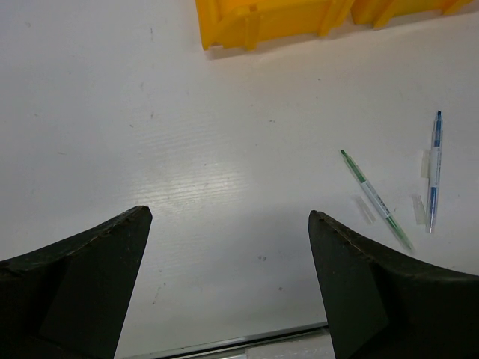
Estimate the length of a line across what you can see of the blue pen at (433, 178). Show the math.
True span ≈ 14.5 cm
Edge pixels: (430, 233), (438, 112)
Apparent span = √((438 − 430)² + (233 − 112)²) = 121 px
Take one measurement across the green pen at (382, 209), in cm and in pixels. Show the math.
True span ≈ 14.4 cm
Edge pixels: (341, 150), (412, 252)
Apparent span = √((412 − 341)² + (252 − 150)²) = 124 px
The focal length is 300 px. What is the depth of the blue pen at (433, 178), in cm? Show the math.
Distance = focal length × true span / apparent span = 300 × 14.5 / 121 = 36.0 cm
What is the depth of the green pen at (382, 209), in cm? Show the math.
Distance = focal length × true span / apparent span = 300 × 14.4 / 124 = 34.8 cm
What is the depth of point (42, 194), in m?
0.342
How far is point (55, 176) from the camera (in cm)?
34.4
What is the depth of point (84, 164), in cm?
34.5
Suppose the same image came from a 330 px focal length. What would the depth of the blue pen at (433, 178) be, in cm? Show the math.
Distance = focal length × true span / apparent span = 330 × 14.5 / 121 = 39.5 cm
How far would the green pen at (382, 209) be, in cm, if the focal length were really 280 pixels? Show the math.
Distance = focal length × true span / apparent span = 280 × 14.4 / 124 = 32.5 cm
